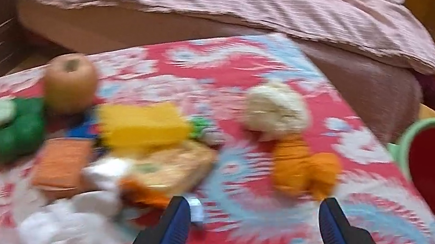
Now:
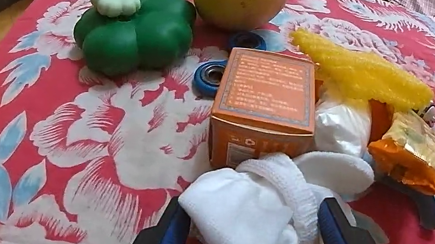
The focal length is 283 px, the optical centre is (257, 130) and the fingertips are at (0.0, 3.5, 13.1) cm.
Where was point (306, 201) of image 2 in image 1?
[70, 226]
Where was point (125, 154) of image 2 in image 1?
[17, 209]
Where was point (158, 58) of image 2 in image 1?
[26, 148]
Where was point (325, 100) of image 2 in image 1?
[102, 156]
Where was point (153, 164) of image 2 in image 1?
[30, 212]
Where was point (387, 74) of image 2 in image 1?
[138, 129]
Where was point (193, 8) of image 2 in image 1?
[45, 105]
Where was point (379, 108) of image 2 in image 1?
[149, 149]
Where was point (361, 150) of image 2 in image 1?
[114, 185]
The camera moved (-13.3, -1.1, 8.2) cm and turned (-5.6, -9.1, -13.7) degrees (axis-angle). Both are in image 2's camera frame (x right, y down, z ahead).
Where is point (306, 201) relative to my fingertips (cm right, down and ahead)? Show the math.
Match in image 1: (70, 226)
Lens distortion: too large to triangulate
Depth by eye ≈ 11.1 cm
Right of the camera = (x - centre x) × depth / focal length = (306 - 257) × 11.1 / 283 = 1.9 cm
Down from the camera = (y - centre y) × depth / focal length = (201 - 130) × 11.1 / 283 = 2.8 cm
Offset = (right, down, depth) - fingertips = (1.9, 2.8, 11.1) - (0.0, 3.5, 13.1) = (1.9, -0.7, -2.0) cm
Would closing now pinch that exact spot? maybe
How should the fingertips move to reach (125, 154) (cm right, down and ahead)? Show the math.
Match in image 1: (17, 209)
Lens distortion: too large to triangulate
Depth by eye ≈ 14.3 cm
Right of the camera ≈ -7.3 cm
Down from the camera ≈ 1.3 cm
Offset = (right, down, depth) - fingertips = (-7.3, 1.3, 14.3) - (0.0, 3.5, 13.1) = (-7.3, -2.2, 1.2) cm
Would closing now pinch that exact spot? no
